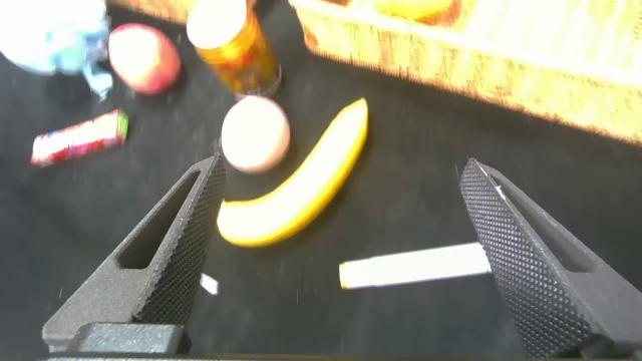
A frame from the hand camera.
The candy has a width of 4 cm.
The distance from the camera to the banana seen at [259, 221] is 29 cm.
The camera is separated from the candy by 39 cm.
